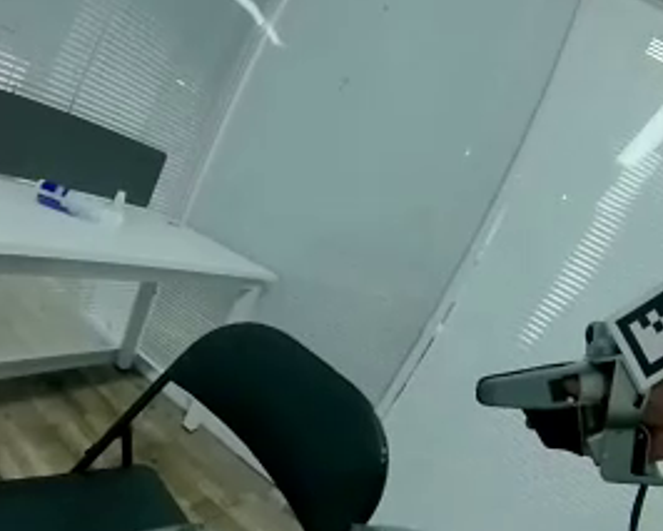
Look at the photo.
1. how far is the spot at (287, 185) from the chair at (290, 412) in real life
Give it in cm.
108.3
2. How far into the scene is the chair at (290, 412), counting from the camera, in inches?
20.7
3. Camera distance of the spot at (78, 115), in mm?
1036
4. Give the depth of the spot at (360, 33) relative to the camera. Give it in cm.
143.5
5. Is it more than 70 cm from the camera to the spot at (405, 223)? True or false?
true
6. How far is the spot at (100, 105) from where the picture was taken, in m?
1.098
